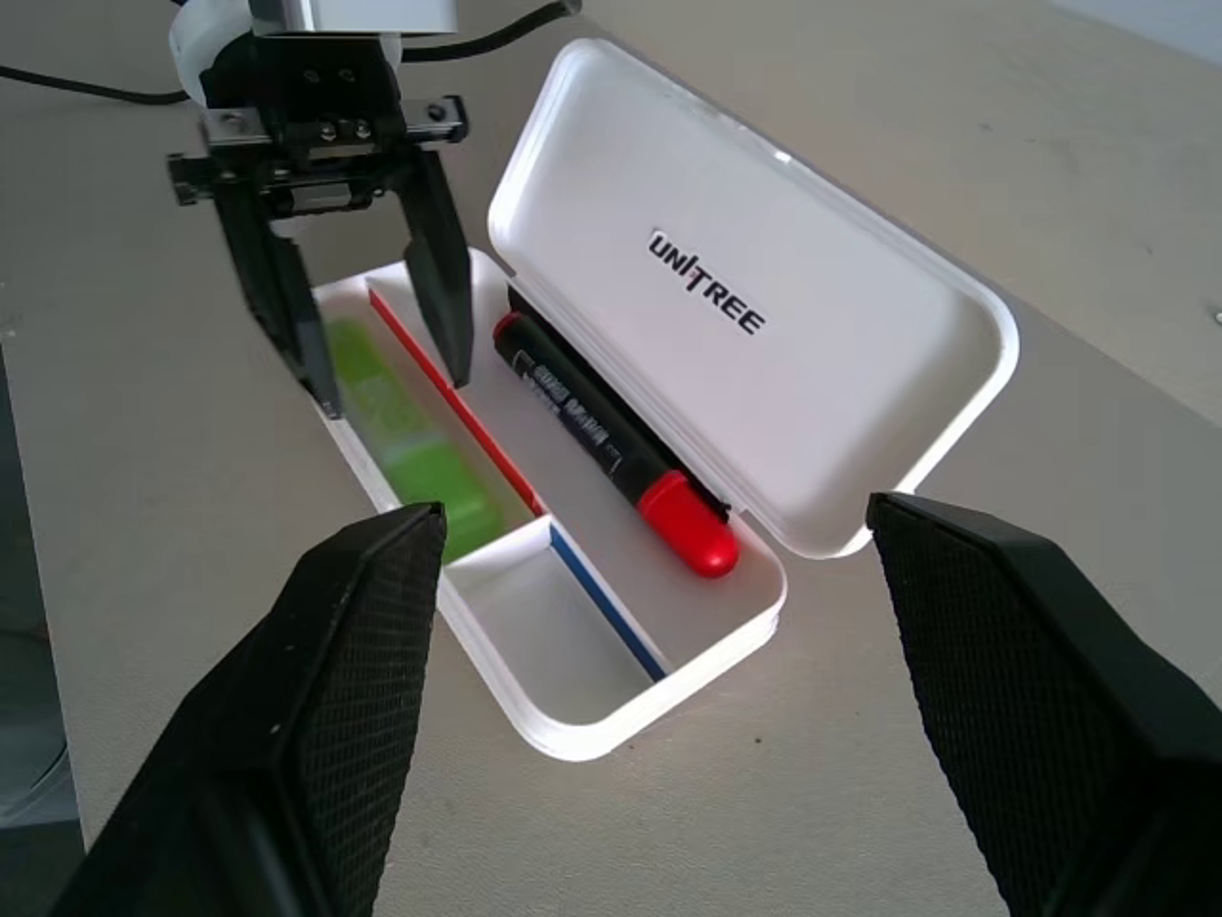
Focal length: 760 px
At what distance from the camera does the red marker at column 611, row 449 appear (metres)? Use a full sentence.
Along the camera's viewing axis, the red marker at column 611, row 449 is 0.30 m out.
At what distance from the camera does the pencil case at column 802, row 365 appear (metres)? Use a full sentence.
Along the camera's viewing axis, the pencil case at column 802, row 365 is 0.24 m out.
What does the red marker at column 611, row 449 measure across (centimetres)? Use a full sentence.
For the red marker at column 611, row 449, the width is 2 cm.
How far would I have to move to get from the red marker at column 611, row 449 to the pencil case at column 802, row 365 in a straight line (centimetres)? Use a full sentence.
The red marker at column 611, row 449 and the pencil case at column 802, row 365 are 9 cm apart.
